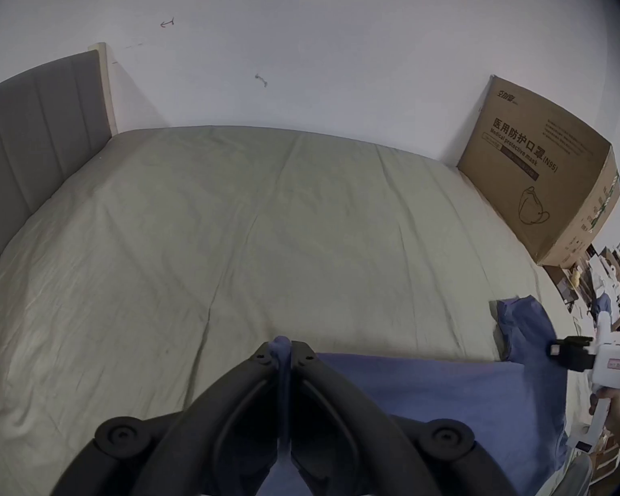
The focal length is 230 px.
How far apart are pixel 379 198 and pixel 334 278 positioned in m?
0.27

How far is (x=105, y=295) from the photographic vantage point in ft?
0.73

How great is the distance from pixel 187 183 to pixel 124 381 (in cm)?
38.8

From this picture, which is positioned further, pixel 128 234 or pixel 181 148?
pixel 181 148

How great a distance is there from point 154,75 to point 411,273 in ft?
3.18

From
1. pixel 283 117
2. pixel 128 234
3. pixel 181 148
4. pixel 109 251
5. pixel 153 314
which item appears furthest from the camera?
pixel 283 117

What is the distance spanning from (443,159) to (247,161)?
0.89m

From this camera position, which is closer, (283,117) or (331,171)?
(331,171)

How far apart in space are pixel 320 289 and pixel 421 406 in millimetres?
198

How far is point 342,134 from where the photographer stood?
0.81 m

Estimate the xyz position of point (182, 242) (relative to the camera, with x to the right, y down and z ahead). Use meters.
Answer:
(-0.194, -0.008, 0.313)

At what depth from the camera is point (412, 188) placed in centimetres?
59.5

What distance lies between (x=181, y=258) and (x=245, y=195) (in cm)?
18.4

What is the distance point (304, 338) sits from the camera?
0.839ft

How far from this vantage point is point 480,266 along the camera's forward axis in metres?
0.42

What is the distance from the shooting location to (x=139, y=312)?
0.22 meters

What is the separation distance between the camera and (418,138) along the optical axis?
32.83 inches

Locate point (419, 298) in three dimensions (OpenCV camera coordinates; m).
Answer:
(0.172, 0.078, 0.330)

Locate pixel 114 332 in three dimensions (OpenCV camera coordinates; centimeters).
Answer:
(-23.2, 10.5, 19.5)

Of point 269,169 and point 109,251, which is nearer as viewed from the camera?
point 109,251

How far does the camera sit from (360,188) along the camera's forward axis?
52.6 centimetres

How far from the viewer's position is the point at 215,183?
43.3 cm

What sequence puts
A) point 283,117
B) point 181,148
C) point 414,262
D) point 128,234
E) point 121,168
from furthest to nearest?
point 283,117, point 181,148, point 121,168, point 414,262, point 128,234
